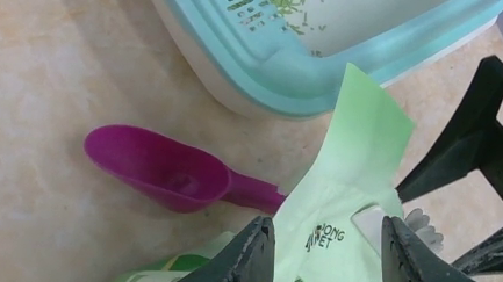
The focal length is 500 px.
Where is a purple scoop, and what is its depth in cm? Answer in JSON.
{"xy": [160, 165], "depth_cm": 42.9}
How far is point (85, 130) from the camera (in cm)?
42.0
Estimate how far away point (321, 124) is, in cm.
57.0
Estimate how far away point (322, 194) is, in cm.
23.7
